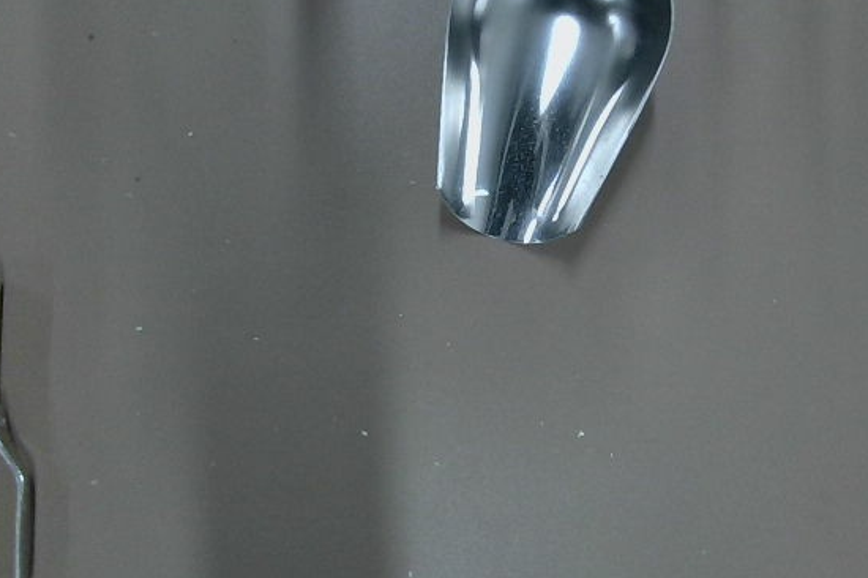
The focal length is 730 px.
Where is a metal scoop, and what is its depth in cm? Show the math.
Pixel: (562, 3)
Edge pixels: (447, 52), (656, 72)
Size in the image = sqrt((656 - 447)^2 + (72 - 52)^2) = 210 px
Real size ≈ 9.3 cm
Depth = focal length * real size / size in the image = 730 * 9.3 / 210 = 32.3 cm
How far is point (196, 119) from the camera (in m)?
0.352
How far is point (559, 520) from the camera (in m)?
0.346
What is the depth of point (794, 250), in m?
0.353
